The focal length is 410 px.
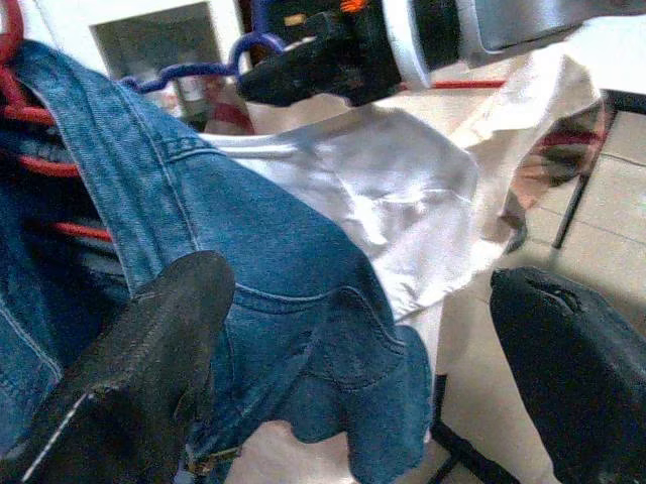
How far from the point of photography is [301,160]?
0.295m

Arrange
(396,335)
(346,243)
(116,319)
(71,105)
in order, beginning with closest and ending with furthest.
(116,319)
(71,105)
(346,243)
(396,335)

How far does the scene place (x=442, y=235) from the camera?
34.2 cm

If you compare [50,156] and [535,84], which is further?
[535,84]

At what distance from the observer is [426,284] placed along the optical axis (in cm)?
36.9

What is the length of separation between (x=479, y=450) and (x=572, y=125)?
729 millimetres

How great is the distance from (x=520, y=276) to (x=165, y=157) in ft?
0.470

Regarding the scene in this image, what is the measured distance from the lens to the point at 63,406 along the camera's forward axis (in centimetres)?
5.4

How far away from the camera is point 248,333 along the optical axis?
18.7 cm

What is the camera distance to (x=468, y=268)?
0.366 m

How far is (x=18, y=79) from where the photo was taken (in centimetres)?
17.1

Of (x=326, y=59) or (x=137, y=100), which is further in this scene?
(x=326, y=59)

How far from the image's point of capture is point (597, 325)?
0.069m

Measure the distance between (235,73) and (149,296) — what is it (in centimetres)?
22.9

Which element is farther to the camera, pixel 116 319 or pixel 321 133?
pixel 321 133

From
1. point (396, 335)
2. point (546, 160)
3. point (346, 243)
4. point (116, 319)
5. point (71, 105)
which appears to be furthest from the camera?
point (546, 160)

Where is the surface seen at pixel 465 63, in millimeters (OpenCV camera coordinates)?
(73, -95, 216)

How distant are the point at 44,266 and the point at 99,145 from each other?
3.09 inches

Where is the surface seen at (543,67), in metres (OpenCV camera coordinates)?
(0.196, -0.159, 0.369)

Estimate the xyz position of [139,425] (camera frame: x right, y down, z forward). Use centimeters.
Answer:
(-2.8, 2.7, 6.0)

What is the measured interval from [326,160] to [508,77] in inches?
8.71

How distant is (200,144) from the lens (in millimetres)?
178

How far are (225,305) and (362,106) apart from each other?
0.689 ft
